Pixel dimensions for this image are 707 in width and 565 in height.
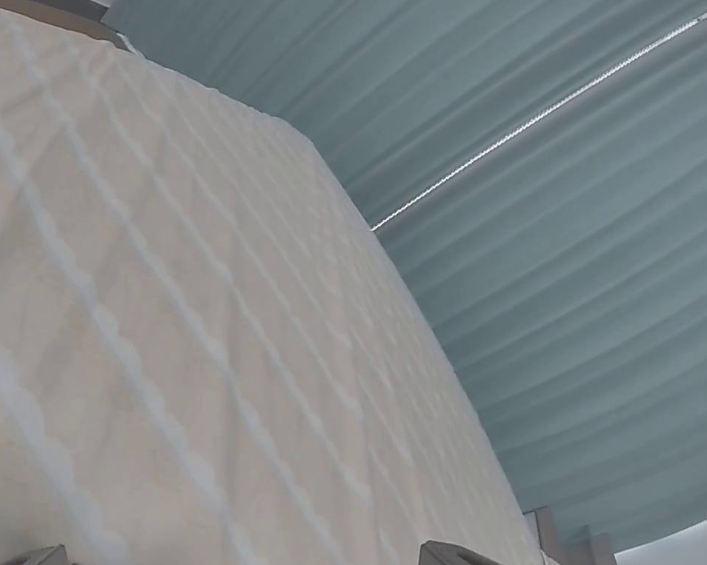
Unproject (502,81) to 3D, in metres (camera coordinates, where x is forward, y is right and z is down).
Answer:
(1.243, 0.510, -0.660)

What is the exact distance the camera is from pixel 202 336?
276 mm

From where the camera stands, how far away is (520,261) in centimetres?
132.6

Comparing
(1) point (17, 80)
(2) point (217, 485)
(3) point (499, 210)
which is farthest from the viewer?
(3) point (499, 210)

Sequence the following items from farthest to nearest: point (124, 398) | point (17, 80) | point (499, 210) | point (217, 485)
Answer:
point (499, 210) → point (17, 80) → point (217, 485) → point (124, 398)

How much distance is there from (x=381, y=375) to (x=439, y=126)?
40.58 inches

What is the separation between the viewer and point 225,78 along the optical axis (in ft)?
4.855

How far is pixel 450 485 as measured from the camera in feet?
1.948

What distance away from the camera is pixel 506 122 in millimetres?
1263

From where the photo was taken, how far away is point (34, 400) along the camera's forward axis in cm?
13.8

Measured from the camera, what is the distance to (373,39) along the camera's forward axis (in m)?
1.319

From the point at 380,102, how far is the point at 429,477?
4.009ft

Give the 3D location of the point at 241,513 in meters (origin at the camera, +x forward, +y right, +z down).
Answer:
(0.213, -0.067, 0.150)

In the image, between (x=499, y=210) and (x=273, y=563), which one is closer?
(x=273, y=563)

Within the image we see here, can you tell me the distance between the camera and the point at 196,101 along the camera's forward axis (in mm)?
571

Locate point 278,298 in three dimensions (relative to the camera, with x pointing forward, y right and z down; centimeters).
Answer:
(41.5, -8.1, 1.6)

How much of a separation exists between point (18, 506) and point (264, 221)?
440 mm

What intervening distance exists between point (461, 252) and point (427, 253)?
0.381 ft

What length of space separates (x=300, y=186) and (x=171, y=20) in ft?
4.706

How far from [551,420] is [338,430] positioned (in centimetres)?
131.2

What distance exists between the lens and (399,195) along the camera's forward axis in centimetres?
138.3

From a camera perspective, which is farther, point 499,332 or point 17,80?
point 499,332

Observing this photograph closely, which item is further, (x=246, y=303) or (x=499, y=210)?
(x=499, y=210)
